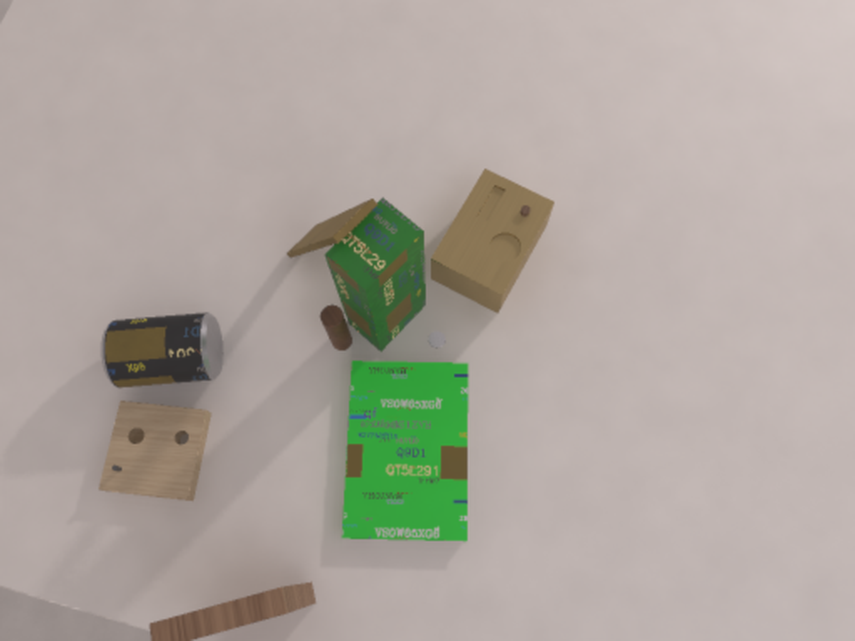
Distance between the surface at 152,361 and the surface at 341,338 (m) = 0.197
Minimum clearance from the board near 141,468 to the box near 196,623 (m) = 0.112
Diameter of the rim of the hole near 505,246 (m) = 0.035
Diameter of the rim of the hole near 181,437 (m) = 0.016
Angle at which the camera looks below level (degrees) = 72
